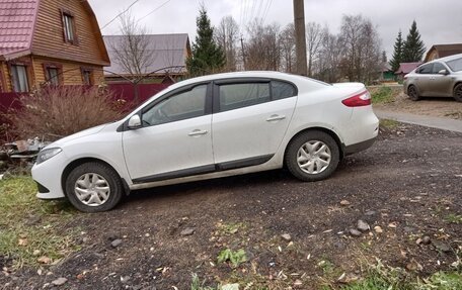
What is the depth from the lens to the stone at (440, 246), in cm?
300.7
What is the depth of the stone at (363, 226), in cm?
342.4
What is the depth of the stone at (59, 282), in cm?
312.3
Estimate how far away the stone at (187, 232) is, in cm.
377.5
